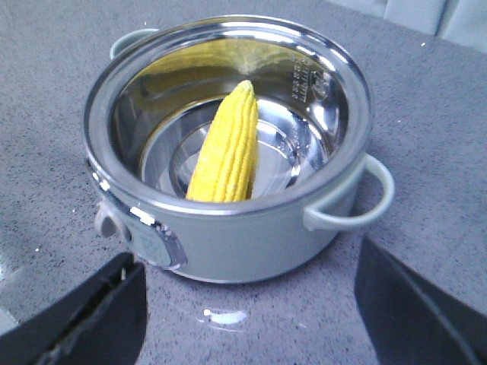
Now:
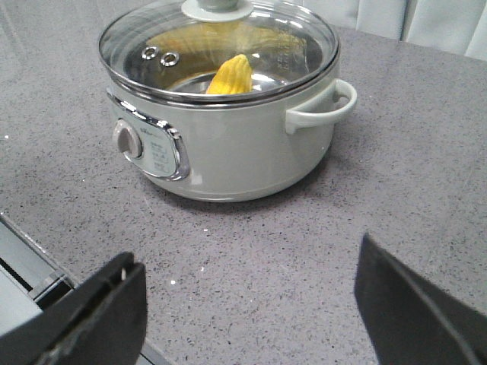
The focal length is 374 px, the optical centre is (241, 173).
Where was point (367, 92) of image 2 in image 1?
[396, 114]
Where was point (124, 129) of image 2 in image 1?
[107, 218]
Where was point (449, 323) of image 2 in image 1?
on the gripper
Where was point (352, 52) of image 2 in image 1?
[379, 53]
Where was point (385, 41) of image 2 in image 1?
[418, 37]
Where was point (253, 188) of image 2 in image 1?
[261, 274]
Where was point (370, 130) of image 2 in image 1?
[397, 171]
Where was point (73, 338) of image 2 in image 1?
on the gripper
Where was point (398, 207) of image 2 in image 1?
hidden
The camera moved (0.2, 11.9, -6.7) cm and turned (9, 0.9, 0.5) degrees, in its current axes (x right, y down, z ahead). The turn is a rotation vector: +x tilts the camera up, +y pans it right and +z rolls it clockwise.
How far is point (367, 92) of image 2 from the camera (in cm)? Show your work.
In image 1: (396, 114)
Lens distortion: small
Without the rotation = (396, 114) rotated by (-9, -0.9, -0.5) degrees = (387, 172)
Parallax in y = 172 - 92 = 80 px
Pixels from centre = 172 - 173 = -1 px
Depth = (focal length * move down - pixels from centre * move ahead) / parallax = (374 * 11.9 - (-1) * (-6.7)) / 80 = (4450.6 - 6.7) / 80 = 4443.9 / 80 = 55.5 cm
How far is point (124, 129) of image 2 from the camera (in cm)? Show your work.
In image 1: (107, 218)
Lens distortion: small
Without the rotation = (107, 218) rotated by (-9, -0.9, -0.5) degrees = (97, 281)
Parallax in y = 281 - 129 = 152 px
Pixels from centre = 281 - 173 = 108 px
Depth = (focal length * move down - pixels from centre * move ahead) / parallax = (374 * 11.9 - 108 * (-6.7)) / 152 = (4450.6 - (-723.6)) / 152 = 5174.2 / 152 = 34.0 cm
